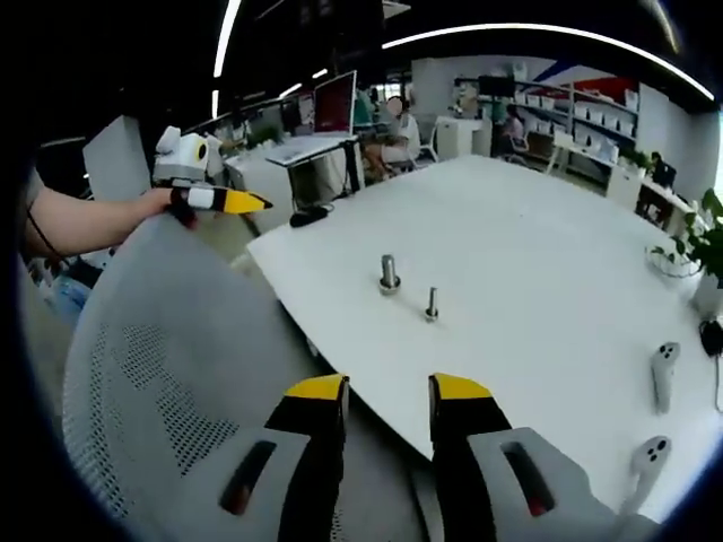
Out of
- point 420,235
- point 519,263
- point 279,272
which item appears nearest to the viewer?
point 519,263

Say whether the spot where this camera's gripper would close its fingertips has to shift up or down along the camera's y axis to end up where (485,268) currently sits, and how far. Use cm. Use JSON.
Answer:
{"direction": "up", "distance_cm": 6.2}

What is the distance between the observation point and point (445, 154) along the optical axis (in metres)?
3.288

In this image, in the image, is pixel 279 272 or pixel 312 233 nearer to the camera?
pixel 279 272

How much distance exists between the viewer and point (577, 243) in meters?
0.448

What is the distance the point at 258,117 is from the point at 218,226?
10.185 ft

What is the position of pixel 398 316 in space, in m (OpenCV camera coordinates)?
(0.028, 0.067, 0.354)

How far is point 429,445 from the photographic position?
20.4cm

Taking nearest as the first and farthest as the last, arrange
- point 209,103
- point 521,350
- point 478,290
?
point 521,350 → point 478,290 → point 209,103

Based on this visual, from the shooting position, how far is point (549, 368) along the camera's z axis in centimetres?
24.5

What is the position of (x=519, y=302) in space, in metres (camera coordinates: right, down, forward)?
(0.229, 0.049, 0.344)

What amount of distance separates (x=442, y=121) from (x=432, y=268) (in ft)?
11.809

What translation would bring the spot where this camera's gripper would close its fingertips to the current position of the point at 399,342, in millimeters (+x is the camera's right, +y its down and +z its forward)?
(16, 42, 190)

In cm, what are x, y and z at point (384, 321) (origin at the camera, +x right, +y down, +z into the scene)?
(0.7, 7.3, 35.1)

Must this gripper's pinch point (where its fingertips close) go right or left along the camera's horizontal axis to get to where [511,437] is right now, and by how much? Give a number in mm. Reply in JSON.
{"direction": "right", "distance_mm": 27}

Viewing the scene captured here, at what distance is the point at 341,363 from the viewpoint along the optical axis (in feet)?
0.987

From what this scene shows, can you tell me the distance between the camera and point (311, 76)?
12.918 feet

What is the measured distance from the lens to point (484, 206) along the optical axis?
24.51 inches

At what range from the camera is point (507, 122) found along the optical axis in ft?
10.836

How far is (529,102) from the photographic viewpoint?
3462 mm

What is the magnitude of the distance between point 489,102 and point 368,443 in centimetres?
470.7

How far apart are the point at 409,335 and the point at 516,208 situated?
1.738ft

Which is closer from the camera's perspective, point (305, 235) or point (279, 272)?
point (279, 272)

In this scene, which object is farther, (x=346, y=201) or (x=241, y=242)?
(x=241, y=242)

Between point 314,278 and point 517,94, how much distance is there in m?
5.970

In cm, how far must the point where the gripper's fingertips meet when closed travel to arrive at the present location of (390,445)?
16.0

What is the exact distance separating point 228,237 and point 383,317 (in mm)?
2802
